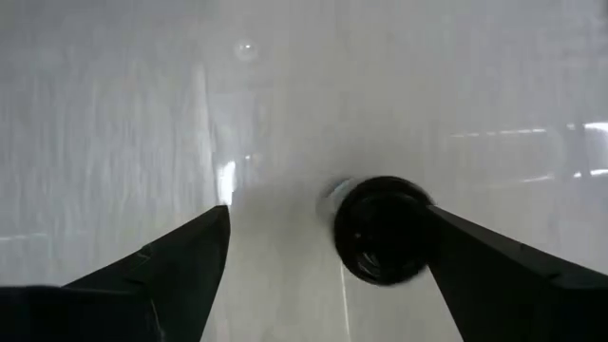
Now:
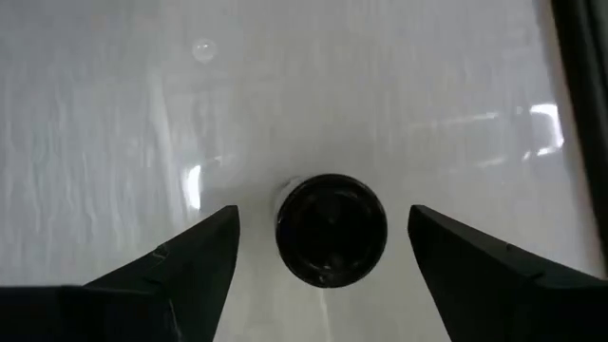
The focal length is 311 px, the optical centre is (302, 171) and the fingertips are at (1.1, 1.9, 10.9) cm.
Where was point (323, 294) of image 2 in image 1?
[346, 297]
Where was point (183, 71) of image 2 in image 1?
[227, 71]
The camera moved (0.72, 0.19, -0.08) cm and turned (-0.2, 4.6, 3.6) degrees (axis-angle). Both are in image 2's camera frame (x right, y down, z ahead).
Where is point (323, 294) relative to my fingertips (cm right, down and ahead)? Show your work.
Match in image 1: (346, 297)
Lens distortion: small
Without the rotation = (346, 297) rotated by (0.2, -4.6, -3.6) degrees = (328, 292)
Shift in x = 328 − 323 = 5 px, too small to triangulate
Depth ≈ 22.6 cm
Right of the camera = (x − centre x) × depth ÷ focal length = (323 − 302) × 22.6 ÷ 311 = 1.5 cm
Down from the camera = (y − centre y) × depth ÷ focal length = (294 − 171) × 22.6 ÷ 311 = 8.9 cm
Offset = (right, down, depth) − fingertips = (1.5, 8.9, 22.6) − (1.1, 1.9, 10.9) = (0.4, 7.0, 11.7) cm
Would closing now pinch that exact spot? no
